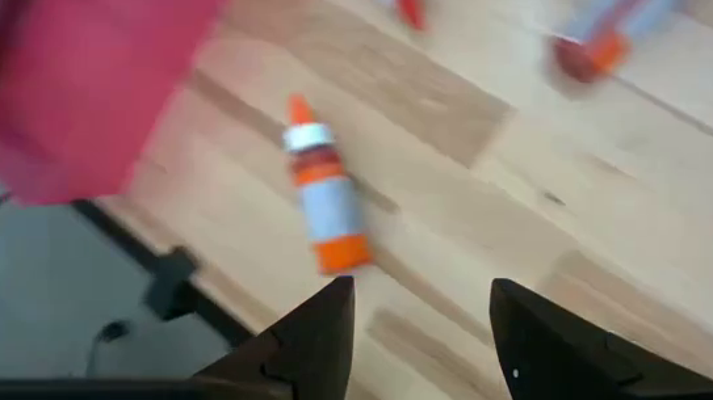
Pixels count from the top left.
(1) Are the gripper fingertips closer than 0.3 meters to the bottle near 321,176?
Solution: Yes
